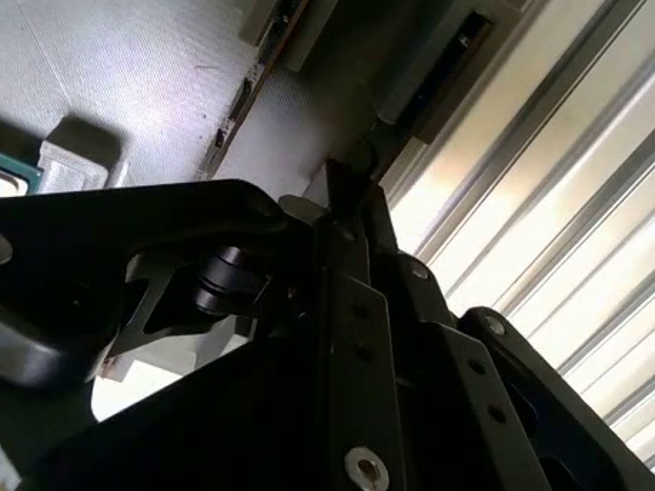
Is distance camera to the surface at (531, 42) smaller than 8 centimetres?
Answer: No
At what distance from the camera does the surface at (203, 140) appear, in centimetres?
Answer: The depth is 15.3 centimetres.
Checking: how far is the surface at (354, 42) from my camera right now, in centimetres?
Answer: About 14.1 centimetres from the camera.
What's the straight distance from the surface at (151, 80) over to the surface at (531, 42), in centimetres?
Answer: Around 10.1 centimetres.
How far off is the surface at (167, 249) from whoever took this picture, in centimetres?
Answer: I'd say 9.4 centimetres.
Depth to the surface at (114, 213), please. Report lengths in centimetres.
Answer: 9.1 centimetres.
